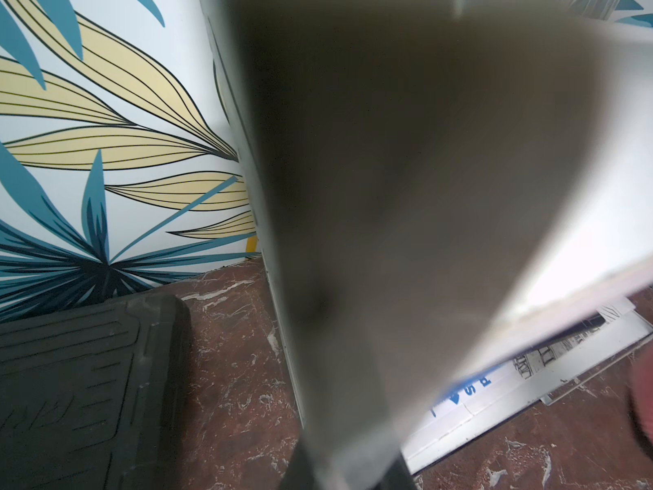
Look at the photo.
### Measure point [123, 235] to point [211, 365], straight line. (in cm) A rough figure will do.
Roughly 22 centimeters.

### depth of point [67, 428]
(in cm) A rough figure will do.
Roughly 27 centimeters.

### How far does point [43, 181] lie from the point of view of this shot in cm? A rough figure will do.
Roughly 34 centimeters.

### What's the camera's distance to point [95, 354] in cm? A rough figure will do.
Roughly 31 centimeters.

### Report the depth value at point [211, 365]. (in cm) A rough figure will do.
Roughly 38 centimeters.

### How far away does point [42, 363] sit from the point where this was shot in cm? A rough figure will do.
Roughly 31 centimeters.

